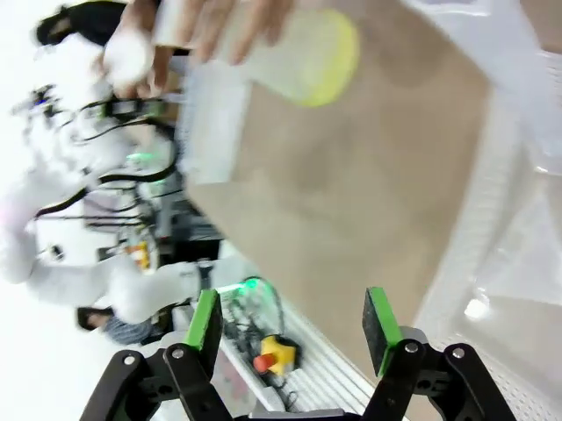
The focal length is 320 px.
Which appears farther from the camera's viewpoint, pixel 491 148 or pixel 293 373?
pixel 293 373

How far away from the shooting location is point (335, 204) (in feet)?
1.455

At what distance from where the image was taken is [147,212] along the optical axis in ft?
6.643

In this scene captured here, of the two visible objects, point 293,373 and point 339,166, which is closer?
point 339,166

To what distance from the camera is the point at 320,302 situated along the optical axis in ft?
1.544

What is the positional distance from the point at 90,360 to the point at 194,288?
8.835 feet

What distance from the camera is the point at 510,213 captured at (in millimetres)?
249

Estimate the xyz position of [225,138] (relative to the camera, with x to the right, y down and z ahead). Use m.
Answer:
(-0.125, -0.166, 0.661)

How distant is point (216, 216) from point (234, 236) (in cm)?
11.0

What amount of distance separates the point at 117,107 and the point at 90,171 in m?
0.248

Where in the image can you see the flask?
[299,62]

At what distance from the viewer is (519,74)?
0.195 m

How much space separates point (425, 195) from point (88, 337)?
3418 mm

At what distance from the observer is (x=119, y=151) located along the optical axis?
0.667 m

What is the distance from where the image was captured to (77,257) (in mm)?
3561

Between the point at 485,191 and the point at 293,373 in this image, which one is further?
the point at 293,373

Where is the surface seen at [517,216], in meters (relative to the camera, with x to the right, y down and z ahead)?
(0.222, 0.001, 0.243)

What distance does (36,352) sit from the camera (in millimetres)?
2319
